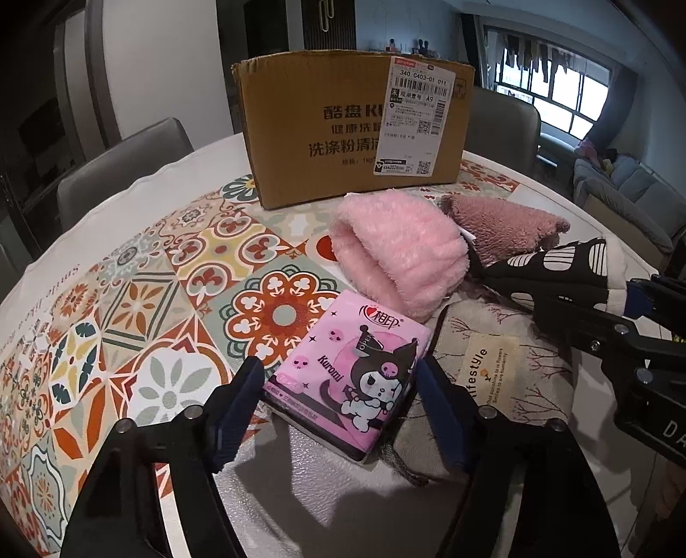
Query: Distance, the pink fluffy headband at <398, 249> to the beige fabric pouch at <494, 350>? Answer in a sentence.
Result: They're about 7.1 centimeters apart.
